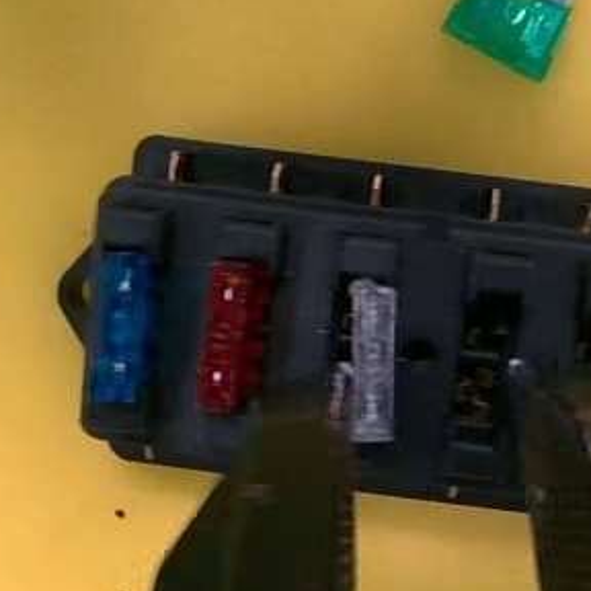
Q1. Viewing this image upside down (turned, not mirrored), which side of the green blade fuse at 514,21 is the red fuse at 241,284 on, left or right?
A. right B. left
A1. A

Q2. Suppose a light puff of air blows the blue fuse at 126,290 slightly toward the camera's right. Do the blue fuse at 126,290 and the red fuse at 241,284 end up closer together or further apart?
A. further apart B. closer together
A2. B

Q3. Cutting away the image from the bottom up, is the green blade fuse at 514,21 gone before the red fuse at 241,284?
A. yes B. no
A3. B

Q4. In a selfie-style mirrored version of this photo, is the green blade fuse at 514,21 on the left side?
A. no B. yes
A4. B

